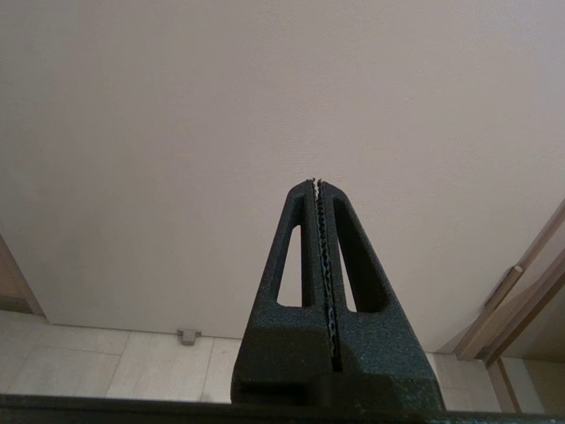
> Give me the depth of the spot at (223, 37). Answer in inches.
It's roughly 17.6 inches from the lens.
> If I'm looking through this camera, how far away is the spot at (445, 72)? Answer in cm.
I'd say 46.2 centimeters.
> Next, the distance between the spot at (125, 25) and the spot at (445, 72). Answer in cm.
That's roughly 39.0 centimeters.
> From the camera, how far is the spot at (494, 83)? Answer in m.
Its depth is about 0.468 meters.
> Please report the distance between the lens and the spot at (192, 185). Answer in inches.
I'd say 23.5 inches.
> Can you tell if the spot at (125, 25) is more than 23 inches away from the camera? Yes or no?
no
